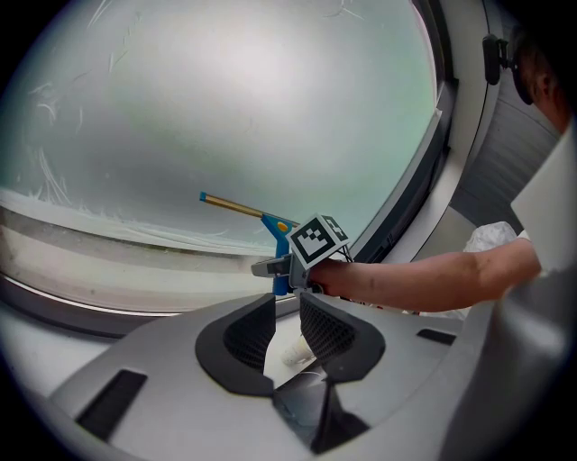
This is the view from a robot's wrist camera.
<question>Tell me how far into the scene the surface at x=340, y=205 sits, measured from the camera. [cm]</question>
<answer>44.8 centimetres</answer>
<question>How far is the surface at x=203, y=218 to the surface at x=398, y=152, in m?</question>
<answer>0.766 metres</answer>
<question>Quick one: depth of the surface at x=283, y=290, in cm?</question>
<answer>25.7 centimetres</answer>
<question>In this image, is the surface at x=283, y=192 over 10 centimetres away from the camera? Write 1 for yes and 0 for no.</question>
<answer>1</answer>
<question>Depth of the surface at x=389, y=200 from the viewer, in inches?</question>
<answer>25.6 inches</answer>
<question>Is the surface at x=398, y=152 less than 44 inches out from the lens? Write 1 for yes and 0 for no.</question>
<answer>1</answer>
